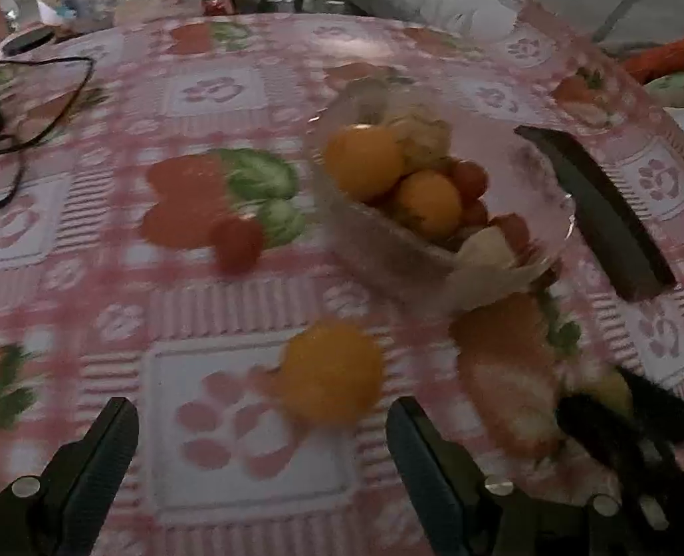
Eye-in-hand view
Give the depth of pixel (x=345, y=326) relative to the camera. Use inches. Around 5.3 inches.
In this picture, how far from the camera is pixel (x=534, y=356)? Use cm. Around 17.1 centimetres.
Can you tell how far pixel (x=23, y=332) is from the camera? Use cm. Around 13.5 centimetres.
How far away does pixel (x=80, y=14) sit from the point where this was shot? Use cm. Around 53.6 centimetres.
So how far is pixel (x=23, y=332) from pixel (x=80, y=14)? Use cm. Around 74.3 centimetres.
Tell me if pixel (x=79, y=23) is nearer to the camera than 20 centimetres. No.
